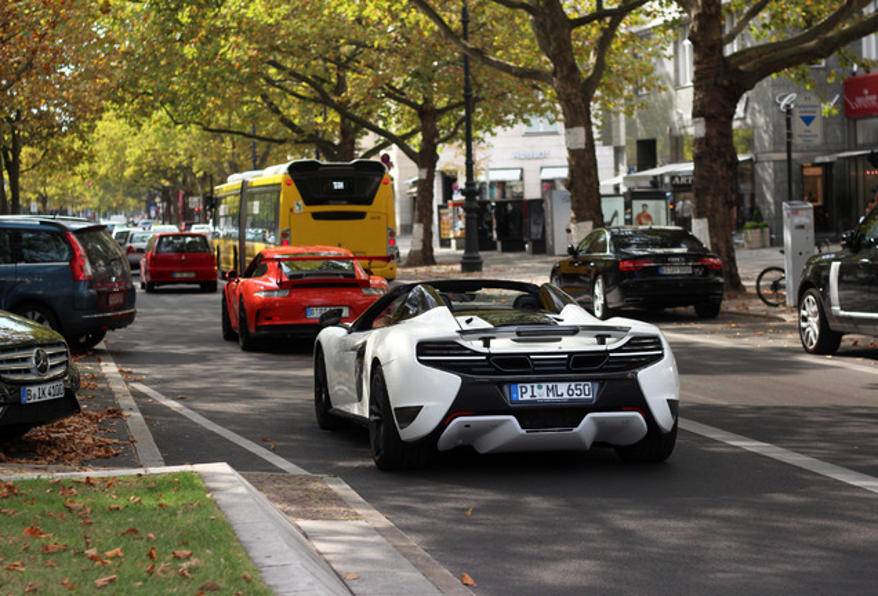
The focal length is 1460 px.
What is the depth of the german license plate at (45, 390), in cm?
985.9
